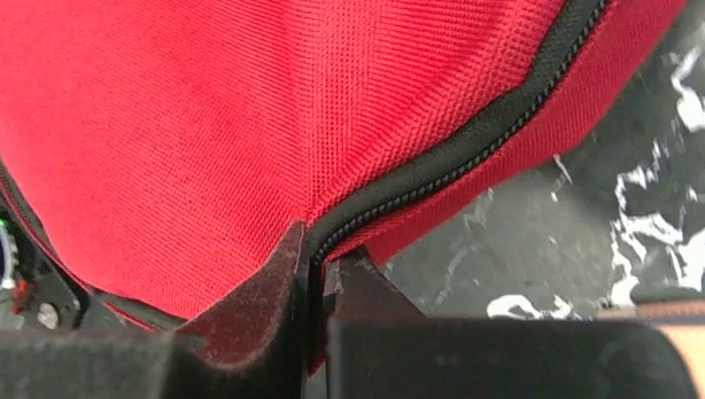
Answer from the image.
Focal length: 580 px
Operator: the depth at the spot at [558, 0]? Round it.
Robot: approx. 0.11 m
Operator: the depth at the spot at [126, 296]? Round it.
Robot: approx. 0.19 m
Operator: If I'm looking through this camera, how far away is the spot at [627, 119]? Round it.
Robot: approx. 0.21 m
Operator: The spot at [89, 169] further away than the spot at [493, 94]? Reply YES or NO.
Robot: YES
